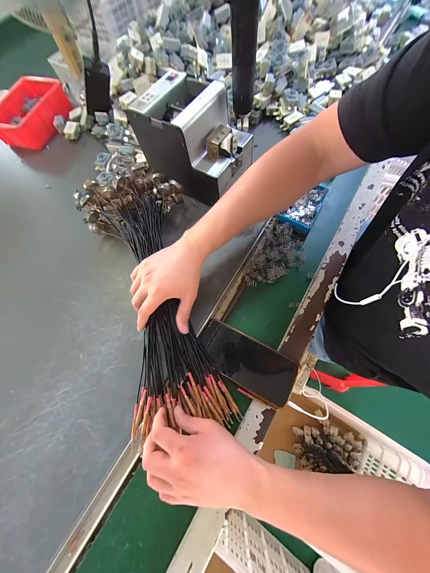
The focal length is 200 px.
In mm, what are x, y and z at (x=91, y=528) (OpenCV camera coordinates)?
(-176, 344, 289)

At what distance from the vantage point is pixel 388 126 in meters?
0.228

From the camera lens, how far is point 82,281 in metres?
0.399

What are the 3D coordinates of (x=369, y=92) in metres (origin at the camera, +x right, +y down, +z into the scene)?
(0.171, -0.215, 0.225)

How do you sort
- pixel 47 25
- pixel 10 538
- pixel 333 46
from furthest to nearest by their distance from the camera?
pixel 47 25 > pixel 333 46 > pixel 10 538

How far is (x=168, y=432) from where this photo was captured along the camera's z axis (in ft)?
0.817

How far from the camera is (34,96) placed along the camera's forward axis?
554 mm

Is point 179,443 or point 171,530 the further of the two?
point 171,530

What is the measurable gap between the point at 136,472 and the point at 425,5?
1535 mm

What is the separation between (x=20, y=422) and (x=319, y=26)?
1091 mm

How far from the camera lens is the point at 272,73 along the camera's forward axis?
1.551 ft

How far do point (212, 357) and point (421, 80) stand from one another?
659 millimetres

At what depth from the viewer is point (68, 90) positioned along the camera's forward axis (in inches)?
23.61

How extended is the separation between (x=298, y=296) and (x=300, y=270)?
2.16 inches

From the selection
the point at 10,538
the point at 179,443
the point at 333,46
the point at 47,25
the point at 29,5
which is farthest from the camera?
the point at 47,25

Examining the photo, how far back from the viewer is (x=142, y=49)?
18.35 inches

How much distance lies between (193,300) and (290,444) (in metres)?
0.883

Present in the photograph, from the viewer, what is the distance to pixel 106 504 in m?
0.300

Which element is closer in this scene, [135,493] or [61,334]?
[135,493]

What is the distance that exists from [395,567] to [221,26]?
100.9 centimetres

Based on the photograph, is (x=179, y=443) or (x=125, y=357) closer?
(x=179, y=443)

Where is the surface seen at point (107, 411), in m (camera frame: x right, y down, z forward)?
(-0.163, 0.190, 0.310)

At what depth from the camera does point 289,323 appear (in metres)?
0.361
